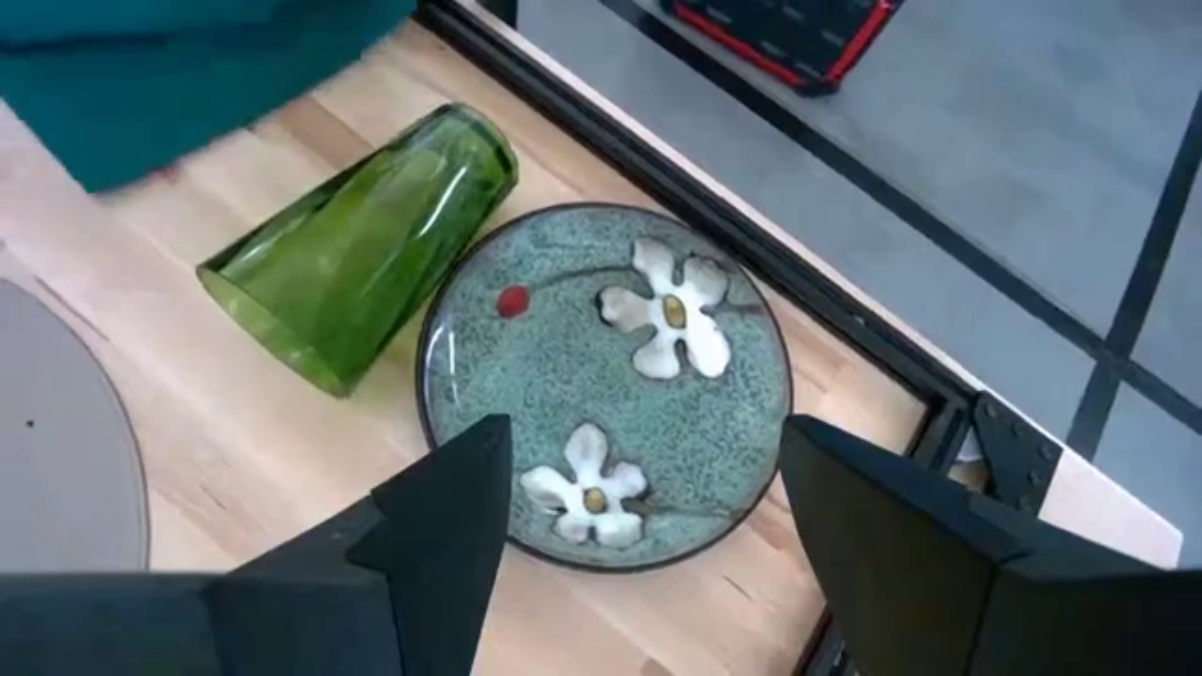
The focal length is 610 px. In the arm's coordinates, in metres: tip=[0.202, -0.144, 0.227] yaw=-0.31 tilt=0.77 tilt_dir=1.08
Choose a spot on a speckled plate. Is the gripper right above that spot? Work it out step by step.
Speckled plate: pixel (673, 412)
Spot straight below the gripper: (543, 540)
Offset right in the image ≈ 0.073 m
Offset up in the image ≈ 0.074 m
Image right, in the arm's axes = (cos(yaw), sin(yaw)) = (cos(-0.31), sin(-0.31)) = (0.952, -0.305)
Image up, in the arm's axes = (-sin(yaw), cos(yaw)) = (0.305, 0.952)
Move = offset right · image right + offset up · image up = 0.073 · (0.952, -0.305) + 0.074 · (0.305, 0.952) = (0.092, 0.048) m
Goal = tip + move = (0.202, -0.144) + (0.092, 0.048) = (0.294, -0.096) m
Length of the move = √(0.092² + 0.048²) = 0.104 m
Lined up (within 0.02 m)? 0.104 ≥ 0.02, so no
